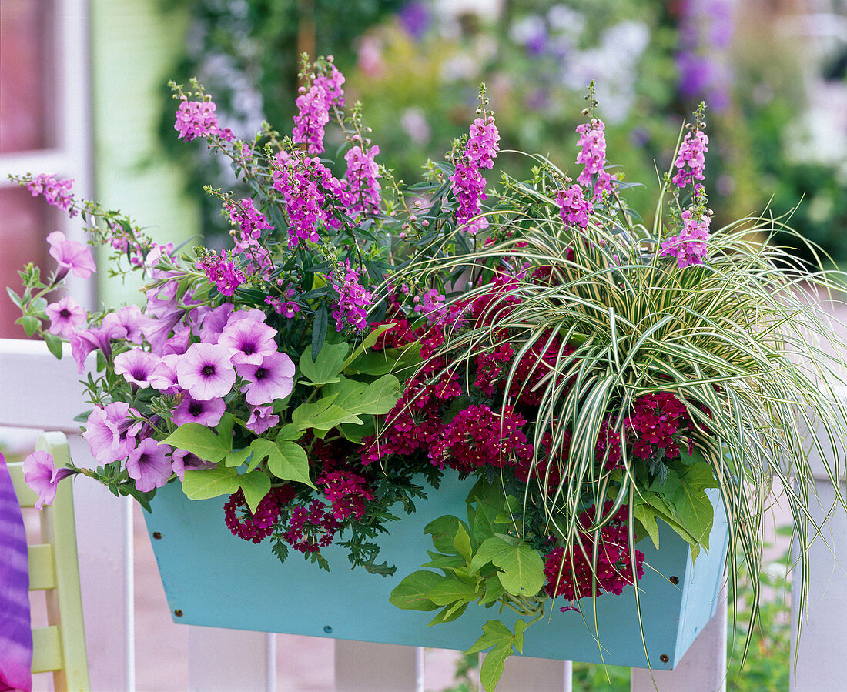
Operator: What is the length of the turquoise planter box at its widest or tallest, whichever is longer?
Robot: 1.9 feet.
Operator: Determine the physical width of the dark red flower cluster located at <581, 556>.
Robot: 0.3 feet.
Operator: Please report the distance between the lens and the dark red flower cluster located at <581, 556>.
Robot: 4.0 feet.
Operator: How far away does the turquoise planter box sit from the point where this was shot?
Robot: 4.5 feet.
